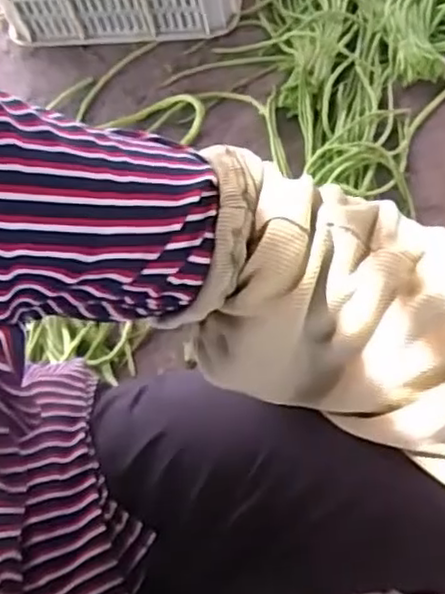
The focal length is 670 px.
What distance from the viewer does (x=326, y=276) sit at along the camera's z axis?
0.936 ft

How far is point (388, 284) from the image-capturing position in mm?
272

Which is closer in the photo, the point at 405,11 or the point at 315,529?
the point at 315,529

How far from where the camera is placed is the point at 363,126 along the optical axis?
2.976ft

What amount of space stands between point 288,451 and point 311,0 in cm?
95.1

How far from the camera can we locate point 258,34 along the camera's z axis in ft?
3.565

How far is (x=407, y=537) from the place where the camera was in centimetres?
31.9

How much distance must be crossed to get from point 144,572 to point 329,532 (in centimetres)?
13.3

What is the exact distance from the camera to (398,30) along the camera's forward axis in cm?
96.3

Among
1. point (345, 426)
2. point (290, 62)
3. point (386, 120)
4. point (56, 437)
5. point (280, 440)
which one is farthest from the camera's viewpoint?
point (290, 62)

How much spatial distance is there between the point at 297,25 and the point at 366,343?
0.867 m

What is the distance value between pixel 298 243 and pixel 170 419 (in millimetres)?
169

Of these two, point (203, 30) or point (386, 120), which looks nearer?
point (386, 120)

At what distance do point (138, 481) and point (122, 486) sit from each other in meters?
0.013

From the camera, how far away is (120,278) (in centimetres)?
26.5

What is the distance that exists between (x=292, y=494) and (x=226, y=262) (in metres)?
0.128

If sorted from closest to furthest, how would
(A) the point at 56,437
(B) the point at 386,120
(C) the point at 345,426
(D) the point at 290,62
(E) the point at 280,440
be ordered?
(C) the point at 345,426 < (E) the point at 280,440 < (A) the point at 56,437 < (B) the point at 386,120 < (D) the point at 290,62

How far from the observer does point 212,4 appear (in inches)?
41.93

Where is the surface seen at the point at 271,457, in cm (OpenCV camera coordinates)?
(2.6, 7.9, 34.9)

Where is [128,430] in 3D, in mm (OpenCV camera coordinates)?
(-56, 79, 432)

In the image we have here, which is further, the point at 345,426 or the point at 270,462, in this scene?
the point at 270,462

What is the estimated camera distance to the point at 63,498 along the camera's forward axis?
1.364 feet

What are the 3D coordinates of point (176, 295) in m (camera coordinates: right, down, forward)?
(-0.019, -0.002, 0.290)
